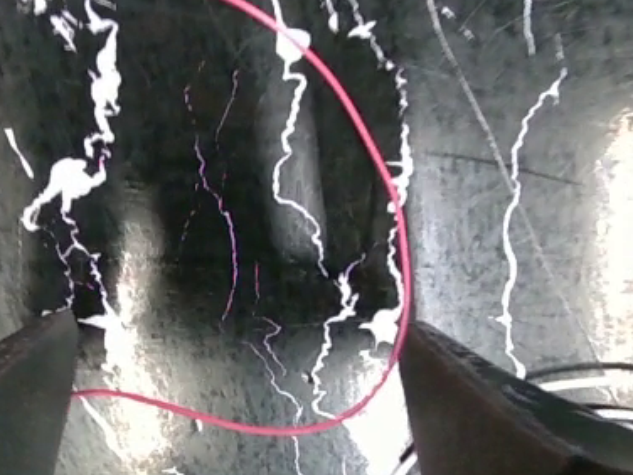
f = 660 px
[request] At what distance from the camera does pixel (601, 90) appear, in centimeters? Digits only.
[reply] 15.0
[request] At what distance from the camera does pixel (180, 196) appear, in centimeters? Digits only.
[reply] 14.5
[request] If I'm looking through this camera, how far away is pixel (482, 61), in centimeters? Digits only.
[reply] 14.5
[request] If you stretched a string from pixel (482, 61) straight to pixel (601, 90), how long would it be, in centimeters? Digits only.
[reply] 2.8
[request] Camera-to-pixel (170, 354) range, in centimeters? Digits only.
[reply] 15.5
